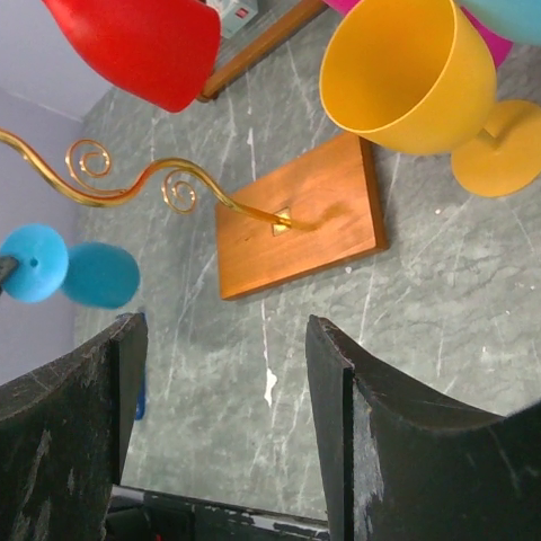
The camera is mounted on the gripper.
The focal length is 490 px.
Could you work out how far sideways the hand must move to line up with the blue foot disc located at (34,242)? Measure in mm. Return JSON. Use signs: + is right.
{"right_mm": -193}
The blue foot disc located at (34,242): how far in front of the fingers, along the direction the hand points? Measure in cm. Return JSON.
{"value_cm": 23.1}
